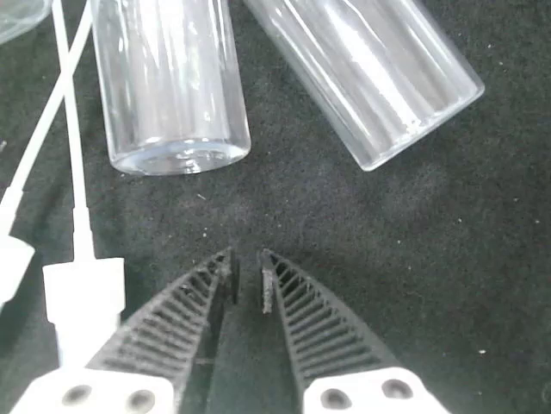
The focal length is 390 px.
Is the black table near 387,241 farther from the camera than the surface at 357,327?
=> yes
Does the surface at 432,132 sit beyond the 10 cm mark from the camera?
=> yes
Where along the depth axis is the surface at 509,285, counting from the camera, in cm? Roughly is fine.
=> about 14 cm
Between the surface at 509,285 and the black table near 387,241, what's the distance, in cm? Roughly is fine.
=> about 4 cm
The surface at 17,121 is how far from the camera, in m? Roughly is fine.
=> about 0.14 m
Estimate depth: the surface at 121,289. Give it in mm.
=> about 128 mm
